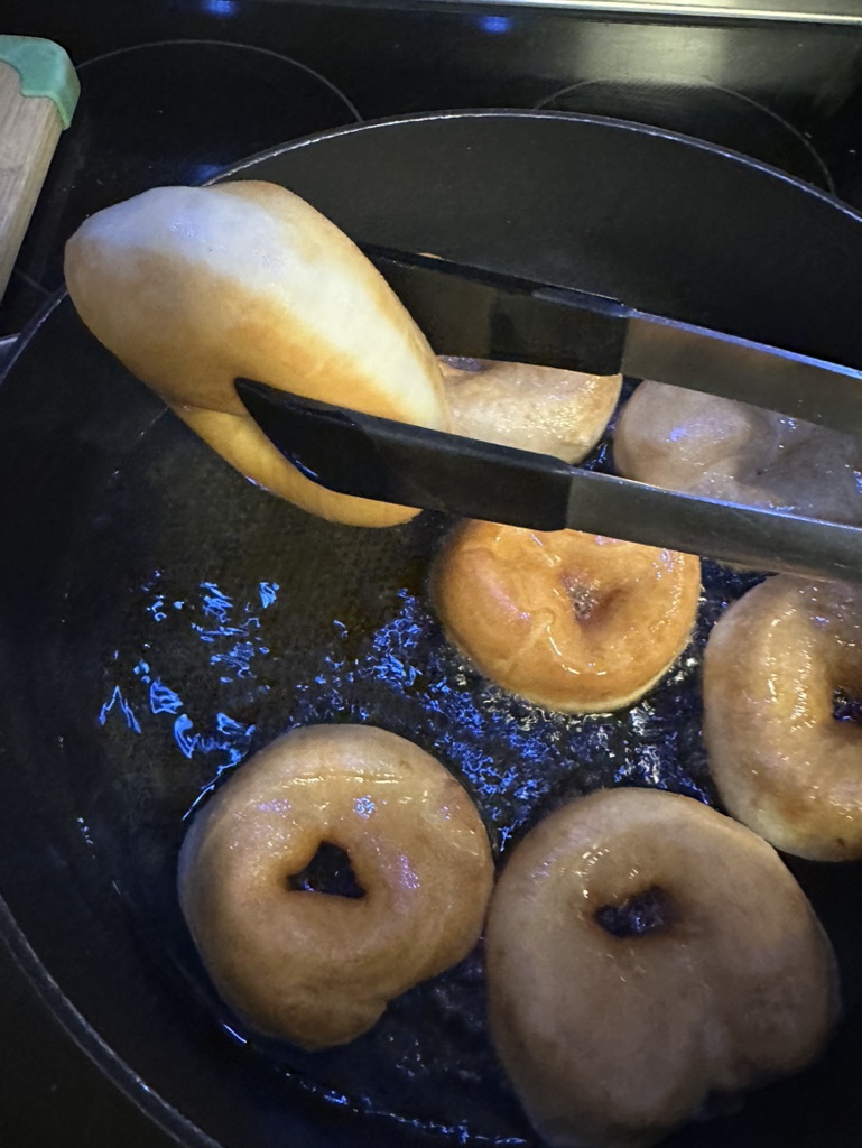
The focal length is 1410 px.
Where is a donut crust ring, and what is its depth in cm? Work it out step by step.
Location: (326, 933)
Endpoints: (228, 1003), (436, 762)
Span in the image = √((436 − 228)² + (1003 − 762)²) = 318 px
Actual span ≈ 8.0 cm
Distance from the camera = focal length × actual span ÷ span in the image = 1410 × 8.0 ÷ 318 = 35.5 cm
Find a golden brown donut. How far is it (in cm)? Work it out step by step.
Location: (251, 322)
Endpoints: (90, 219), (444, 428)
Span in the image = √((444 − 90)² + (428 − 219)²) = 411 px
Actual span ≈ 9.3 cm
Distance from the camera = focal length × actual span ÷ span in the image = 1410 × 9.3 ÷ 411 = 31.9 cm
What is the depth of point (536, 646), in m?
0.376
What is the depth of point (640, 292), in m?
0.437
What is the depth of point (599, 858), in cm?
35.9
